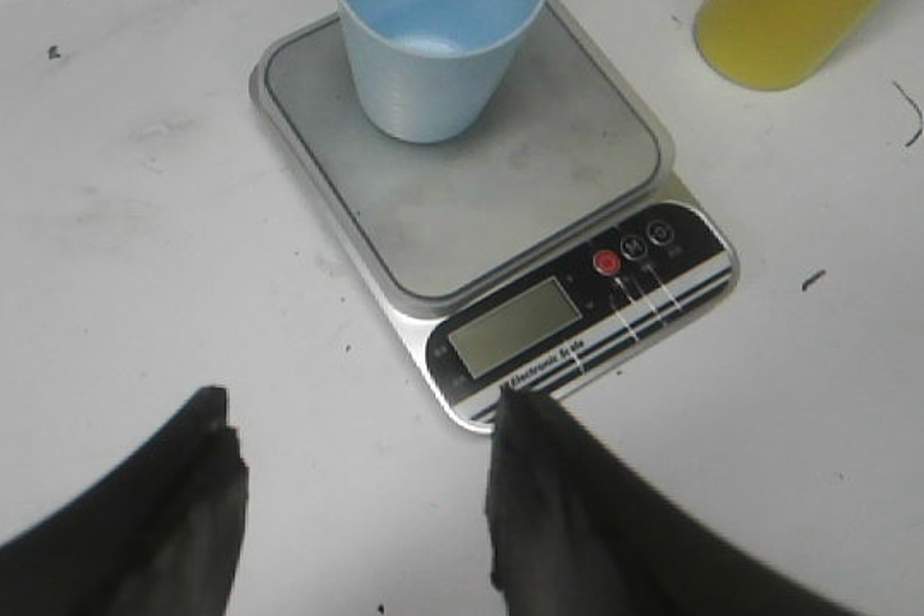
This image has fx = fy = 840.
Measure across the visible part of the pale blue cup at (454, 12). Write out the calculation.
Real size: about 6.7 cm
Opposite edges: (340, 12), (537, 12)
Size in the image = 537 - 340 = 197 px
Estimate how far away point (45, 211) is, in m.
0.383
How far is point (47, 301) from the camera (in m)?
0.368
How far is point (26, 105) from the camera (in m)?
0.403
